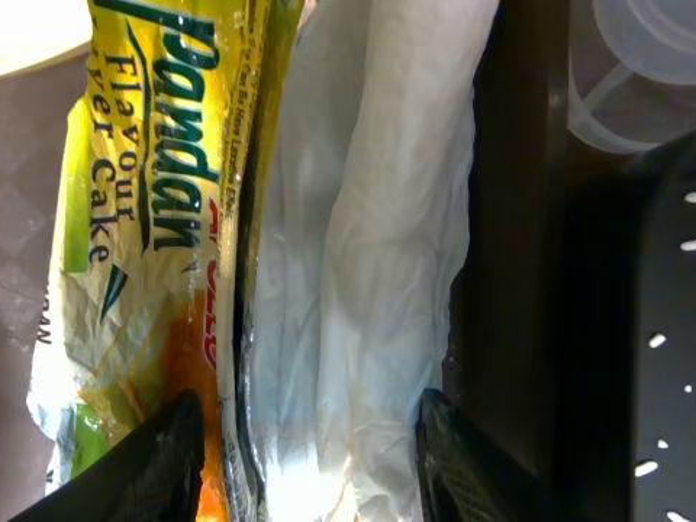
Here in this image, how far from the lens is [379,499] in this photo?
0.289 feet

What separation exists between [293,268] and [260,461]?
3.6 centimetres

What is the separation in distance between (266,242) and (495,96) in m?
0.06

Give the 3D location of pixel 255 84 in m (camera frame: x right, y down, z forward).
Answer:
(-0.015, -0.028, 0.074)

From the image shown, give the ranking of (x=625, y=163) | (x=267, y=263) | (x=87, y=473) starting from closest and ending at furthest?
1. (x=87, y=473)
2. (x=267, y=263)
3. (x=625, y=163)

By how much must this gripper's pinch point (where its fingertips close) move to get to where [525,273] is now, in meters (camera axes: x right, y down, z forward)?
(0.046, -0.032, 0.008)

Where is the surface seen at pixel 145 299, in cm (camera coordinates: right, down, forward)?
(-3.3, 0.6, 7.5)

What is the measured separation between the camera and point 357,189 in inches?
3.23

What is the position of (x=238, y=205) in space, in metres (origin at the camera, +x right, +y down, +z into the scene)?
(-0.018, -0.009, 0.075)

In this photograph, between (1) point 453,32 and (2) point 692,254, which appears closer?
(1) point 453,32

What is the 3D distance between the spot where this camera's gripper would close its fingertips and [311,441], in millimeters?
8

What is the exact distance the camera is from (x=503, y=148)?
10.1cm

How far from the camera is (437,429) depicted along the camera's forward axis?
83mm

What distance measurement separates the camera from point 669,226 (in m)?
0.11

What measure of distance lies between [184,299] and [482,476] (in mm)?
52

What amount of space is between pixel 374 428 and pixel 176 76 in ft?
0.23

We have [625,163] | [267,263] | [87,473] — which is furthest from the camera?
[625,163]

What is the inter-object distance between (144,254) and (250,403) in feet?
0.11

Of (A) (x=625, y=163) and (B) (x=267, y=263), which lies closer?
(B) (x=267, y=263)

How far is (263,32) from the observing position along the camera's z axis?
0.239ft

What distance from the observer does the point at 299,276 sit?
0.281ft

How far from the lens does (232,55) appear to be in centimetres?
7.3

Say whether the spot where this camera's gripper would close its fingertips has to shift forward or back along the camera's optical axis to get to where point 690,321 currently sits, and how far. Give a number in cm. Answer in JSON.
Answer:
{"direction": "forward", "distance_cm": 1.9}

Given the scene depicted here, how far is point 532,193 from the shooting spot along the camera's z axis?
10.0 cm

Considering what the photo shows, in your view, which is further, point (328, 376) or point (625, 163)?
point (625, 163)

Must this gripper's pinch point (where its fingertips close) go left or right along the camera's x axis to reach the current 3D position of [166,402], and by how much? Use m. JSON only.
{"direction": "left", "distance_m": 0.024}

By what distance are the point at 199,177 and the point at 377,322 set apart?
4.0 cm
